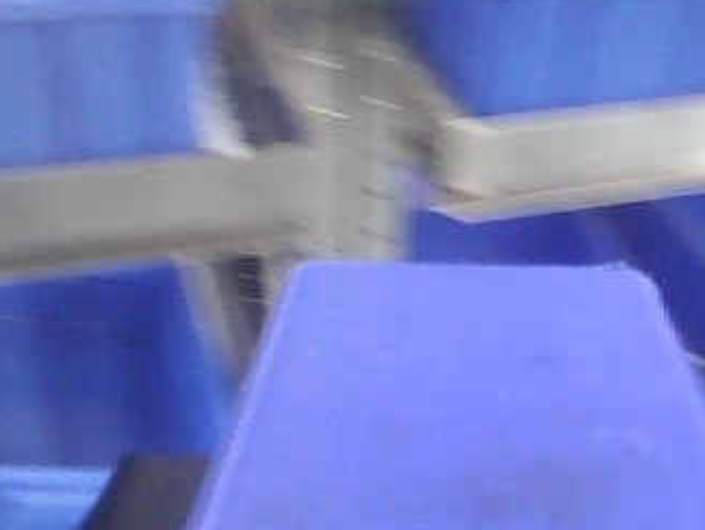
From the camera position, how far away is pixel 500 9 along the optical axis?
941mm

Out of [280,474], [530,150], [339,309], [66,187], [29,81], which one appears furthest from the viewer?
[530,150]

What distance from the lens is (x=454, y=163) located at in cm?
101.6

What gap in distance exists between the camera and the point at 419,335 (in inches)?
4.28

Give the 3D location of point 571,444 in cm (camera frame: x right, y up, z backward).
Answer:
(1.9, -1.5, -9.2)

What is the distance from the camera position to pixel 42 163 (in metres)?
0.889

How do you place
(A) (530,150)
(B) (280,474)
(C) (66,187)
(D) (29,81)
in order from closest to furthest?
(B) (280,474), (D) (29,81), (C) (66,187), (A) (530,150)

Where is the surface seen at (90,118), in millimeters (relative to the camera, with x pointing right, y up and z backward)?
(-198, 112, -847)

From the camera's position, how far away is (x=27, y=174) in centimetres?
89.7

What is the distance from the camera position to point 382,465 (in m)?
0.090

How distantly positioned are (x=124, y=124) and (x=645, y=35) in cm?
48.3

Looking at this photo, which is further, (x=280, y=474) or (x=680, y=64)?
(x=680, y=64)

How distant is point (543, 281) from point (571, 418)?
0.025 m

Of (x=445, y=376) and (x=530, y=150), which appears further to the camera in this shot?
(x=530, y=150)

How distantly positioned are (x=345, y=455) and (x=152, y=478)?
2.4 cm

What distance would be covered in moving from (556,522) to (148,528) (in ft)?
0.124

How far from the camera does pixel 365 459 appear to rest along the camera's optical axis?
0.299 feet

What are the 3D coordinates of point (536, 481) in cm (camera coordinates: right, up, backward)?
(1.5, -1.8, -8.8)

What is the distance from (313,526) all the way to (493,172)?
3.128ft

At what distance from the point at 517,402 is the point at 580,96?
3.141 feet

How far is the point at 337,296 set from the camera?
116 mm

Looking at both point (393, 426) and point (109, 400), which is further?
point (109, 400)

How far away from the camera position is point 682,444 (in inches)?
3.58
